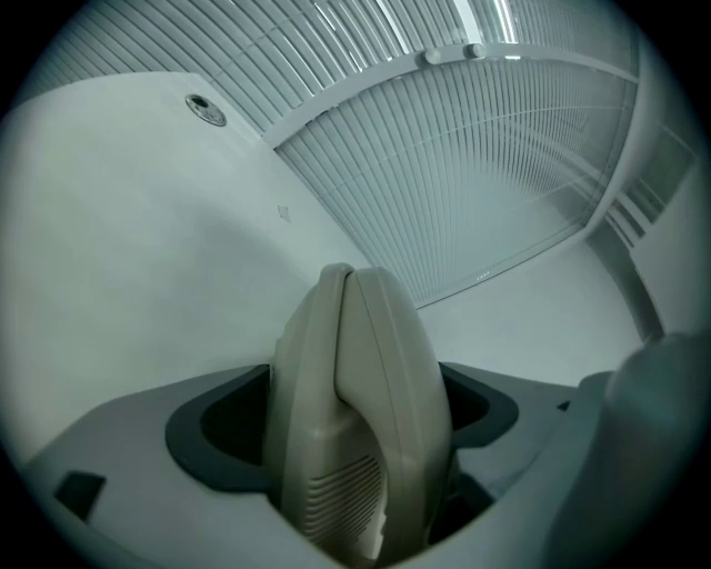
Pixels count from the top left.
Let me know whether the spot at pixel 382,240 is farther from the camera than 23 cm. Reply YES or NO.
YES
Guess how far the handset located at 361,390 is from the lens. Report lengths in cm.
Maybe 7.3 cm.
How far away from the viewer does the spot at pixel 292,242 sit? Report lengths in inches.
The depth is 9.1 in.
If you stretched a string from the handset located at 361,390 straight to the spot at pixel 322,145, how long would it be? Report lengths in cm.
That's roughly 40.0 cm.
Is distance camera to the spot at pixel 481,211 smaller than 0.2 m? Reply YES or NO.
NO
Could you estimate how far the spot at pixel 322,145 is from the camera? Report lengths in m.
Roughly 0.281 m.
